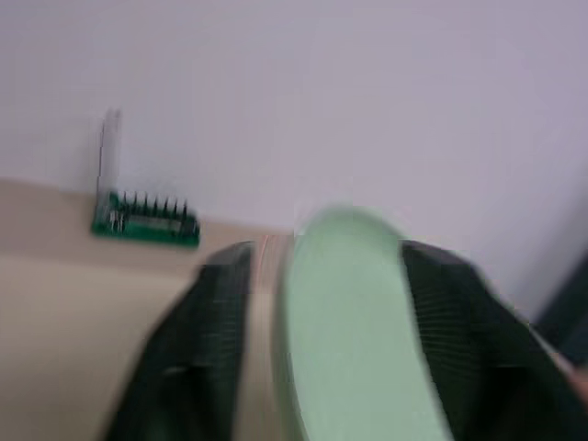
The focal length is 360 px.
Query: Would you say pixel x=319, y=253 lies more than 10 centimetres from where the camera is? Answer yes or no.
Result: yes
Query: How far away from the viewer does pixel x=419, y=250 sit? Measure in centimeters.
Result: 9.5 centimetres
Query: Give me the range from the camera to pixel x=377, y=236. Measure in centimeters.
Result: 24.7 centimetres
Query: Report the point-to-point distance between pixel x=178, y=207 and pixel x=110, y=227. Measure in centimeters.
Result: 13.0 centimetres
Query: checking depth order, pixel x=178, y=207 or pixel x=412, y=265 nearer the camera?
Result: pixel x=412, y=265
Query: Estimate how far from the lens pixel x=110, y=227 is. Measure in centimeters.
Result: 50.3 centimetres
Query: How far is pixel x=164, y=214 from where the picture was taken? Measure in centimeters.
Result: 56.6 centimetres
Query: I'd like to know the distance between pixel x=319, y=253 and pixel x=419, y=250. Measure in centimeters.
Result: 11.6 centimetres
